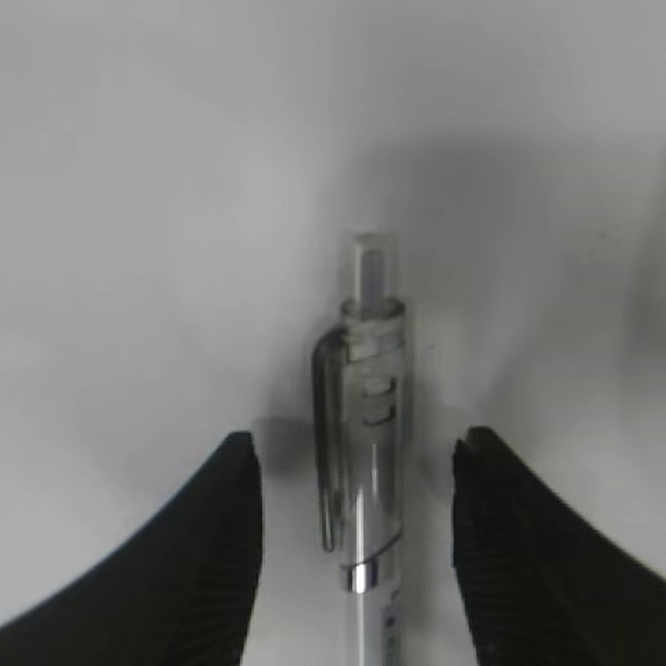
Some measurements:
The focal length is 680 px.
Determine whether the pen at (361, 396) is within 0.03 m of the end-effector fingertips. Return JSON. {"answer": true}
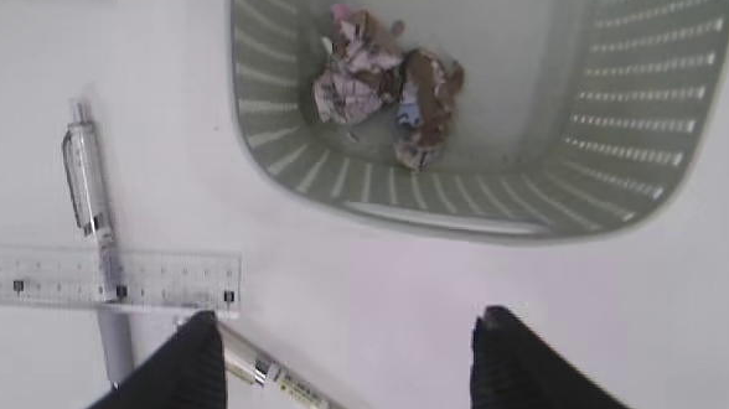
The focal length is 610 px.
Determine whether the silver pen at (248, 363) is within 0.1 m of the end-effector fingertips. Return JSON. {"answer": false}
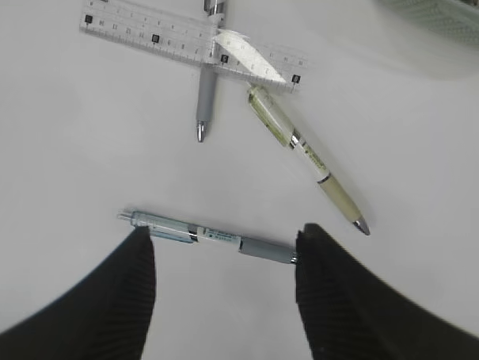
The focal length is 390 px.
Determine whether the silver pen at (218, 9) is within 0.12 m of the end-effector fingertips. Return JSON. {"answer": false}
